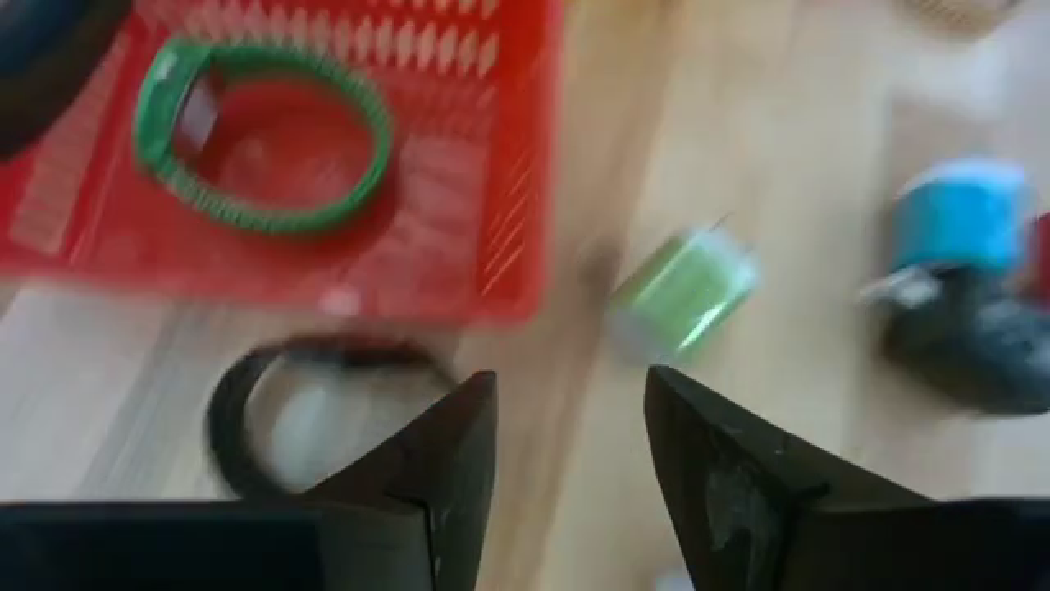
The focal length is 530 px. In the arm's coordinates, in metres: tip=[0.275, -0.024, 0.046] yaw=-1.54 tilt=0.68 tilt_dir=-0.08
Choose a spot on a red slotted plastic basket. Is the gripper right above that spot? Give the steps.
Red slotted plastic basket: at (435, 256)
Where the gripper would land: (544, 423)
Error right in the image ≈ -0.036 m
Error up in the image ≈ 0.053 m
Image right, in the arm's axes = (cos(yaw), sin(yaw)) = (cos(-1.54), sin(-1.54)) = (0.031, -1.000)
Image up, in the arm's axes = (-sin(yaw), cos(yaw)) = (1.000, 0.031)
Move = error right × image right + error up × image up = -0.036 × (0.031, -1.000) + 0.053 × (1.000, 0.031) = (0.052, 0.038) m
Goal = tip + move = (0.275, -0.024) + (0.052, 0.038) = (0.327, 0.014) m
Distance to move = √(0.052² + 0.038²) = 0.064 m
Lined up (within 0.02 m)? 0.064 ≥ 0.02, so no
